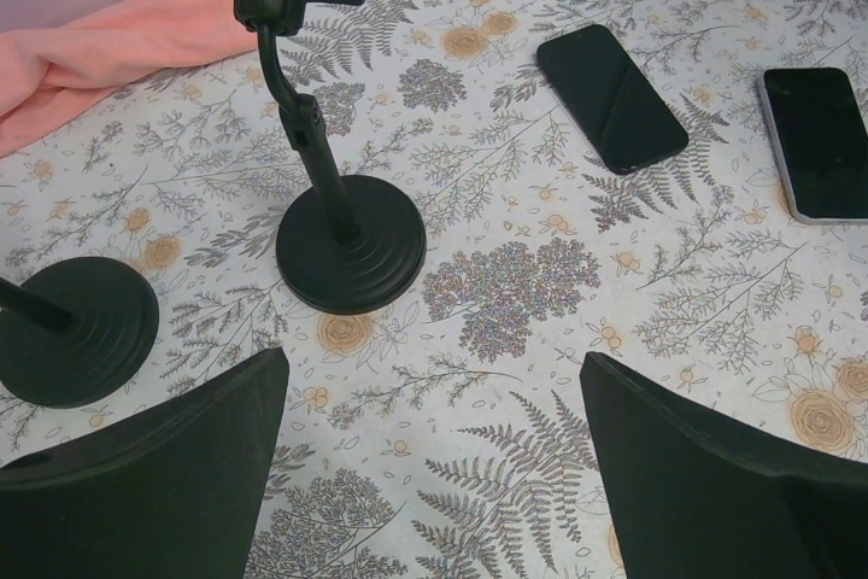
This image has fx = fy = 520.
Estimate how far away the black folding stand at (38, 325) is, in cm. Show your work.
Physical size: about 9.6 cm
Endpoints: (29, 400), (45, 270)
Size in the image = sqrt((45 - 29)^2 + (400 - 270)^2) = 131 px
Distance = focal length * physical size / size in the image = 520 * 9.6 / 131 = 38.1 cm
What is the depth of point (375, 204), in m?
0.393
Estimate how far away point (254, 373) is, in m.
0.122
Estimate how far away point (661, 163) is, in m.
0.417
